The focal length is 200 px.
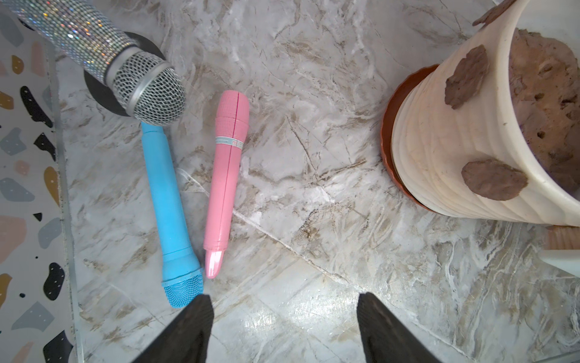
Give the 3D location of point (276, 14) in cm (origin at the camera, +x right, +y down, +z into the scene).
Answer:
(-1.5, -26.2, 32.6)

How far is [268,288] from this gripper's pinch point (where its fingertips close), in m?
0.216

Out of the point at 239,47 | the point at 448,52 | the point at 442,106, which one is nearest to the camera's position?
the point at 442,106

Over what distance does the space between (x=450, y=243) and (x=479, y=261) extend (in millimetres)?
55

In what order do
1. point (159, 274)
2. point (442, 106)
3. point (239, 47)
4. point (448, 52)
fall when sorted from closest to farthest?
point (442, 106), point (159, 274), point (239, 47), point (448, 52)

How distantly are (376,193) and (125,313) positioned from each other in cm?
39.3

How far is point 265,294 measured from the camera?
29.2 cm

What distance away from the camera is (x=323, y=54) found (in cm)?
32.6

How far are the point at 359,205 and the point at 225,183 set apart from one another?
200 millimetres

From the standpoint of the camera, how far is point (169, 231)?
0.840ft

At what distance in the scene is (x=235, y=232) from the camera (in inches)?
11.64

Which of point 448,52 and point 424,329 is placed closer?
point 424,329

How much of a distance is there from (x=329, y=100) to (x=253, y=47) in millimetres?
143

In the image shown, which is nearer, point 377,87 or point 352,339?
point 352,339

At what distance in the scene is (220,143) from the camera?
0.268 m

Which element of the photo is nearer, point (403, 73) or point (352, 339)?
point (352, 339)

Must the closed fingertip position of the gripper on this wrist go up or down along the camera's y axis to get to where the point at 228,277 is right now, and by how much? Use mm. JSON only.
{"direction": "down", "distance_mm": 68}

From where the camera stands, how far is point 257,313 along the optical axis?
28.9cm

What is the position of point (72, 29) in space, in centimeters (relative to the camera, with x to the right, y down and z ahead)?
(-14.1, -9.9, 13.4)

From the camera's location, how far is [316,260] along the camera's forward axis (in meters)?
0.300

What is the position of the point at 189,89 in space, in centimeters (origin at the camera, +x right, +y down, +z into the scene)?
(-14.7, -14.1, 30.7)

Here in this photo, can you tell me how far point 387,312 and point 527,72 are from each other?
0.308 meters

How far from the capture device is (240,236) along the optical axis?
29.6 centimetres

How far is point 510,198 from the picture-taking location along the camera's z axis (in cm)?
16.8

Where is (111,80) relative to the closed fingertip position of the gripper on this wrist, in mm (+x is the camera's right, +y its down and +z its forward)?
(-128, -124, 53)

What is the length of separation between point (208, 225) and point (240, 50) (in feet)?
0.831

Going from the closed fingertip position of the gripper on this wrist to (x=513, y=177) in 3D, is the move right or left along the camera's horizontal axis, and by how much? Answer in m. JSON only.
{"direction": "right", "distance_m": 0.175}
